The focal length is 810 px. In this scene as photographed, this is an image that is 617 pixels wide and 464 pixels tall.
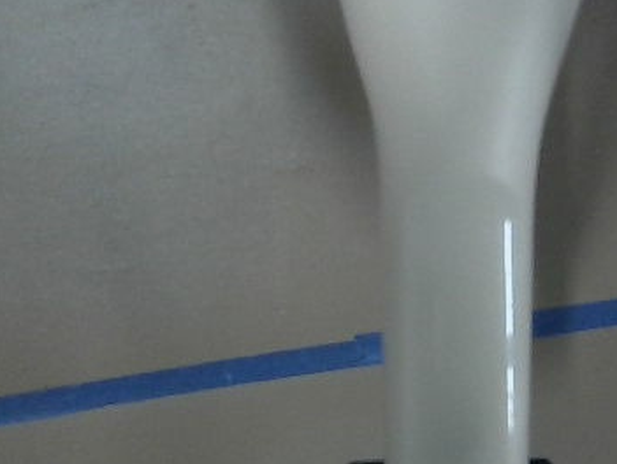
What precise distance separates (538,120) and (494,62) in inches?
0.53

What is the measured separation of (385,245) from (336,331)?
8.8 centimetres

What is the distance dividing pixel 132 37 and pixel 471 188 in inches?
3.30

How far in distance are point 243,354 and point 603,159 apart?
0.10 meters

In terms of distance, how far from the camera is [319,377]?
22.0 cm

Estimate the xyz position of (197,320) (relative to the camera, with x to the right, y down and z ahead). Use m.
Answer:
(-0.027, 0.022, 0.208)

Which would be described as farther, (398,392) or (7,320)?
(7,320)

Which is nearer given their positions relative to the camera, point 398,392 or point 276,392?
point 398,392

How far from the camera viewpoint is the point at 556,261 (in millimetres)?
200

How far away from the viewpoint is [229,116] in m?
0.18

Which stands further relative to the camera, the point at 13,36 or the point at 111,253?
the point at 111,253

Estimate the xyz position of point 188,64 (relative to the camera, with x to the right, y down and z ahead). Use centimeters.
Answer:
(-2.4, -3.5, 17.0)

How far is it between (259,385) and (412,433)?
0.10 m

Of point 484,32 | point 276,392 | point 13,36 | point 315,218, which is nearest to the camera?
point 484,32

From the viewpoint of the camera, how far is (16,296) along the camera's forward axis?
0.665 feet

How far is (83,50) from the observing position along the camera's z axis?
168 millimetres

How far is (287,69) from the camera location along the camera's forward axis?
17.0 cm

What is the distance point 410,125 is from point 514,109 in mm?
15

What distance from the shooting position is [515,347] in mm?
123

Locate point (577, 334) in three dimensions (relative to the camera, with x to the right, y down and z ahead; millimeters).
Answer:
(73, 28, 214)

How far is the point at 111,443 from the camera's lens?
232mm

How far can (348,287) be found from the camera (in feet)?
0.67

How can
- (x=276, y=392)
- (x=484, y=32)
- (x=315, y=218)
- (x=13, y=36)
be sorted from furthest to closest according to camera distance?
(x=276, y=392) > (x=315, y=218) > (x=13, y=36) > (x=484, y=32)
